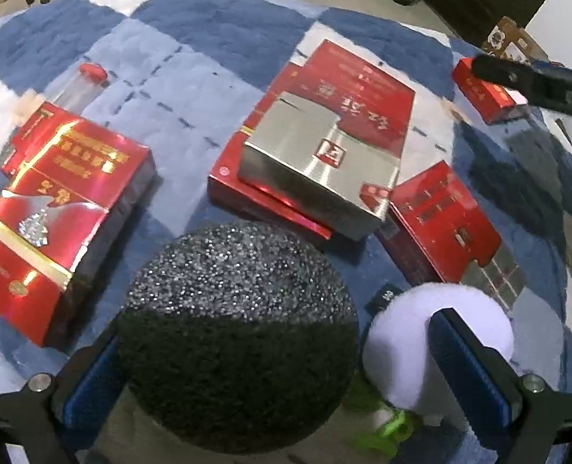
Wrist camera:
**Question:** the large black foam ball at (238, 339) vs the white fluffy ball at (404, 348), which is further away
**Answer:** white fluffy ball

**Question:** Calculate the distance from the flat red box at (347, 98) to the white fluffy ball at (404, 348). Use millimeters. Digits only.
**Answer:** 94

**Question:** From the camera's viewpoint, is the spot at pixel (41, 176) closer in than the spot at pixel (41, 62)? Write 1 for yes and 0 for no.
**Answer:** 1

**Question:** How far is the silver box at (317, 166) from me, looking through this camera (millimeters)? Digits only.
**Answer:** 104

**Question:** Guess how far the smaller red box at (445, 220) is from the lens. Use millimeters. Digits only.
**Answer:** 140

